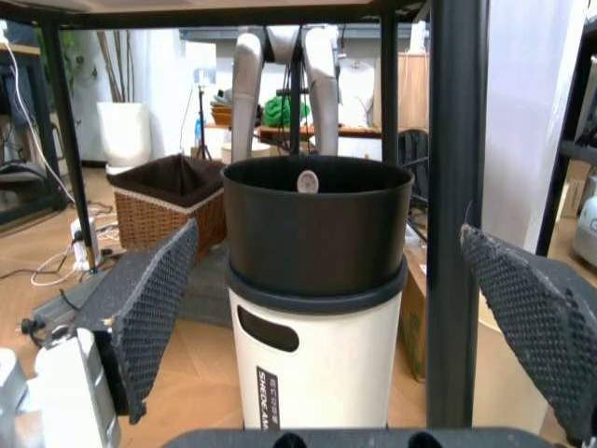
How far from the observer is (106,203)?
83.75 inches

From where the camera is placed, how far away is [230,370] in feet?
2.862

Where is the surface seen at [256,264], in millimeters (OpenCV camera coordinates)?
(-39, 29, 297)

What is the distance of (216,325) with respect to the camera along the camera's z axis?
3.401ft

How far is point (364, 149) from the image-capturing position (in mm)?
2272

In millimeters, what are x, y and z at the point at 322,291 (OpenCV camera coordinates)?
(24, 46, 279)

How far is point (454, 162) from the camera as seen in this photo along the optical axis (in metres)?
0.252

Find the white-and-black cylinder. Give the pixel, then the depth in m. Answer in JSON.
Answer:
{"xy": [313, 309], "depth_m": 0.277}

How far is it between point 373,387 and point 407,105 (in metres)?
2.109

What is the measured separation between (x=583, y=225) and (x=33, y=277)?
272.7cm

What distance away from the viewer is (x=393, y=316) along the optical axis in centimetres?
31.3

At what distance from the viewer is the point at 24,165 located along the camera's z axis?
1.931m

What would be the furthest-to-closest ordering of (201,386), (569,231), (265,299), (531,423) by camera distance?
(569,231), (201,386), (531,423), (265,299)

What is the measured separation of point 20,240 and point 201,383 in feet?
4.732

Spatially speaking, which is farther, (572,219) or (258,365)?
(572,219)

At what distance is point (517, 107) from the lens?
73.9cm

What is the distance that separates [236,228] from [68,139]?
113.4 cm

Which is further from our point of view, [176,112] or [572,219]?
[176,112]
